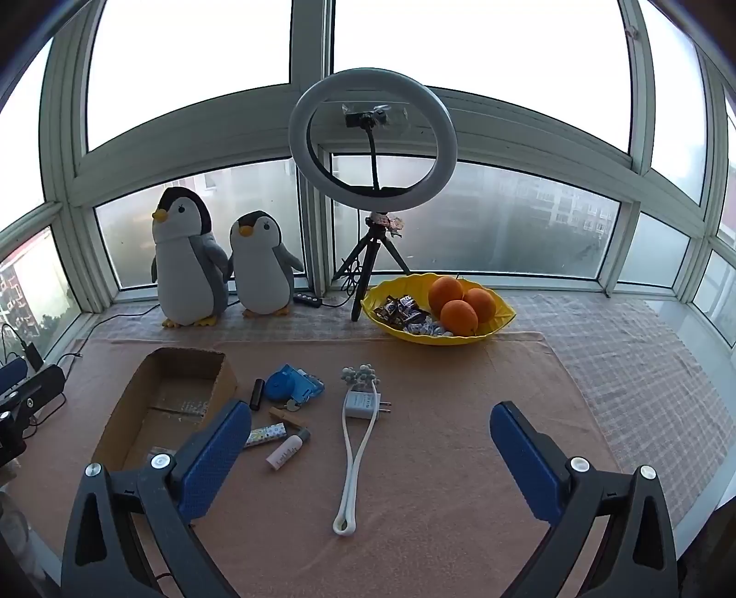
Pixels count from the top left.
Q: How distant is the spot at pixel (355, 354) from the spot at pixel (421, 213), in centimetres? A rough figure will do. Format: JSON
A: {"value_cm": 35}
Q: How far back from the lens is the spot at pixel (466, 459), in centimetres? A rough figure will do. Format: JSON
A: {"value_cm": 33}
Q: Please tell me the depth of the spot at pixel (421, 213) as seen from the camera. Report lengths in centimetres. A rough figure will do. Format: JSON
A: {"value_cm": 60}
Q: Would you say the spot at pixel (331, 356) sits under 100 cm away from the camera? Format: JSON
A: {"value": true}
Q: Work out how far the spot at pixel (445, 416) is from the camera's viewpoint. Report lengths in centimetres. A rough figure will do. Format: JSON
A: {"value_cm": 39}
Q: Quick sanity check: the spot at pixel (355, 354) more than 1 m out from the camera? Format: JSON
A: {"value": false}
